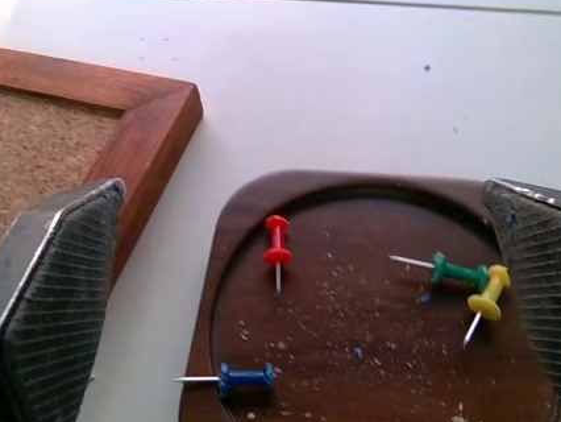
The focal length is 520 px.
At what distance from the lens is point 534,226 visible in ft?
0.293

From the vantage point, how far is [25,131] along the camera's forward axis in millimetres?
173

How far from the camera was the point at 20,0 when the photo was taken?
231 millimetres

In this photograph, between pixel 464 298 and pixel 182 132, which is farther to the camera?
pixel 182 132

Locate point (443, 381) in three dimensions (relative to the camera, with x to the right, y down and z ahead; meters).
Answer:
(0.039, 0.041, 0.130)

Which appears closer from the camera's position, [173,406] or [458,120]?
[173,406]

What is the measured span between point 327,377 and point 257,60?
12.5cm

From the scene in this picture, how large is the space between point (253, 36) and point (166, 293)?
11.6 centimetres

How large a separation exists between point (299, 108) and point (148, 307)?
87mm

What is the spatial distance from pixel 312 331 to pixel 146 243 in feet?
0.189

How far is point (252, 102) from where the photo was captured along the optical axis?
188 mm

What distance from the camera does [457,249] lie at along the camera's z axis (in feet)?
0.479

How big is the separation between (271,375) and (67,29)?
17.7cm

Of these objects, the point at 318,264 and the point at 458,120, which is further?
the point at 458,120

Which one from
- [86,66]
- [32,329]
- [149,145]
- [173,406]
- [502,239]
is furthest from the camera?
[86,66]

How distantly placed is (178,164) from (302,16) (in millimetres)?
90

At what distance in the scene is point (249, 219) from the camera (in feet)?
0.486

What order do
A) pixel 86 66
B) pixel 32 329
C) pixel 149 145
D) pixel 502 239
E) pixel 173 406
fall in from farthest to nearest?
1. pixel 86 66
2. pixel 149 145
3. pixel 173 406
4. pixel 502 239
5. pixel 32 329

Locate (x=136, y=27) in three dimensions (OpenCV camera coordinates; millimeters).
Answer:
(-63, -81, 217)

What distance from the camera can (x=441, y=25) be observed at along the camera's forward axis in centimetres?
20.9

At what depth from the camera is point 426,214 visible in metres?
0.151

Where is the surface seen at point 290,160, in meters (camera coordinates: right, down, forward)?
(0.003, -0.017, 0.173)

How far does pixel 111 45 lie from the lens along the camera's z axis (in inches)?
8.30
